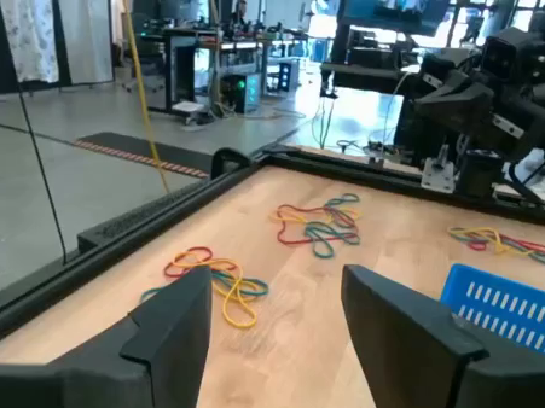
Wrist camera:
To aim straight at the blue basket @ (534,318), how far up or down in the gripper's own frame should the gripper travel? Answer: Down by 14.0 cm.
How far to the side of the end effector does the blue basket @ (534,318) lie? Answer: Right by 24.6 cm.
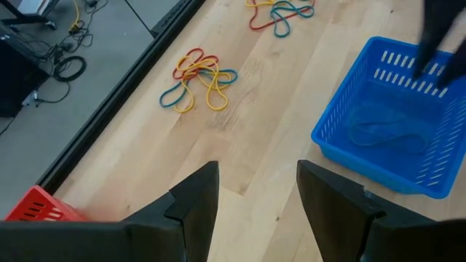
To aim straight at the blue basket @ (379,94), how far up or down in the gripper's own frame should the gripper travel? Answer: Up by 0.2 cm.
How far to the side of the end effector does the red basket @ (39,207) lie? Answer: Left by 25.0 cm.
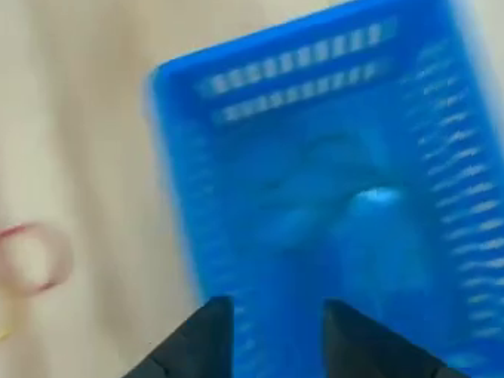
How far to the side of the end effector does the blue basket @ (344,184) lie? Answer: Right by 3.9 cm.
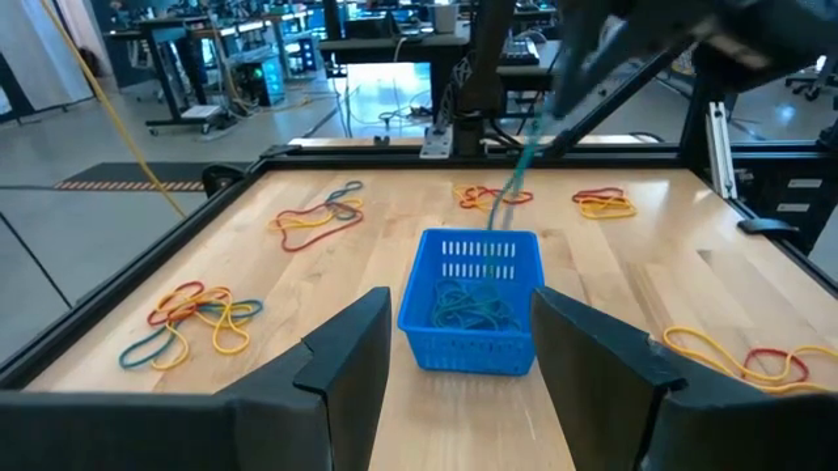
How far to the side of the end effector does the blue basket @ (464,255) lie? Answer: Right by 3.2 cm.
